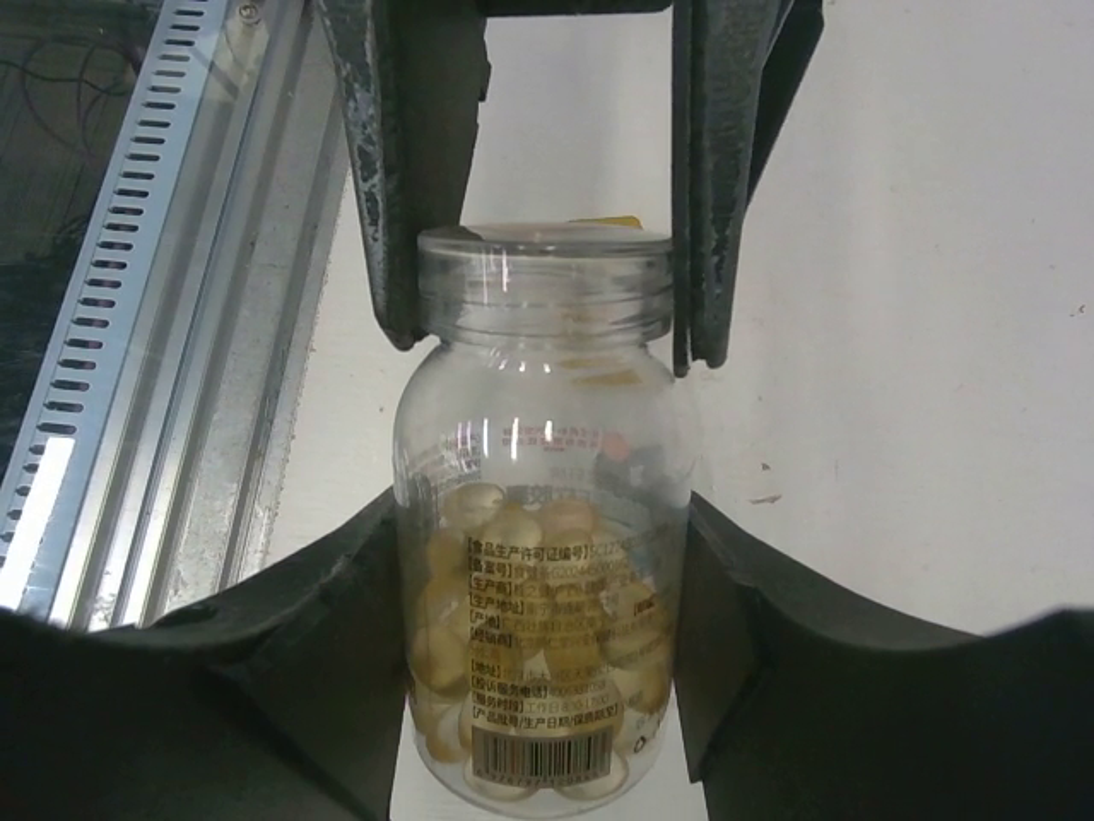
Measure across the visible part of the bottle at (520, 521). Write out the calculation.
True span: about 4.7 cm
Edge pixels: (399, 526), (686, 515)
Apparent span = sqrt((686 - 399)^2 + (526 - 515)^2) = 287 px
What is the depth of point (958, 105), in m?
0.395
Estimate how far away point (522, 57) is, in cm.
38.7
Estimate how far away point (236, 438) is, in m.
0.320
